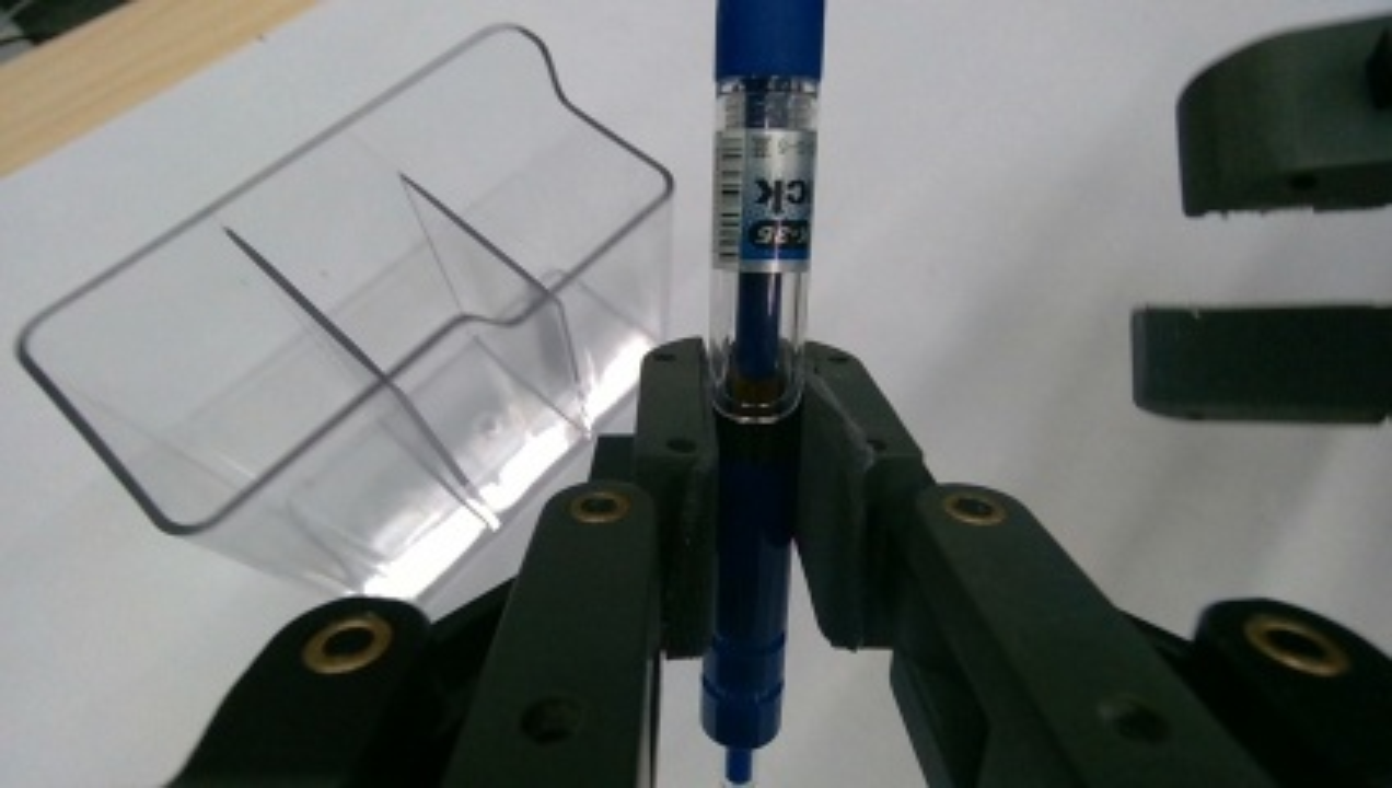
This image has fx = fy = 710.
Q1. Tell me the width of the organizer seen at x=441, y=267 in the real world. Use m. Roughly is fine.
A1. 0.13 m

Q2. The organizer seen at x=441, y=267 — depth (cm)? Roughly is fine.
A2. 21 cm

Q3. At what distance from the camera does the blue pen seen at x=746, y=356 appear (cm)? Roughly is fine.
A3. 10 cm

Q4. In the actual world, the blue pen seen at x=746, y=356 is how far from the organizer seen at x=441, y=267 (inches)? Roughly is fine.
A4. 6 in

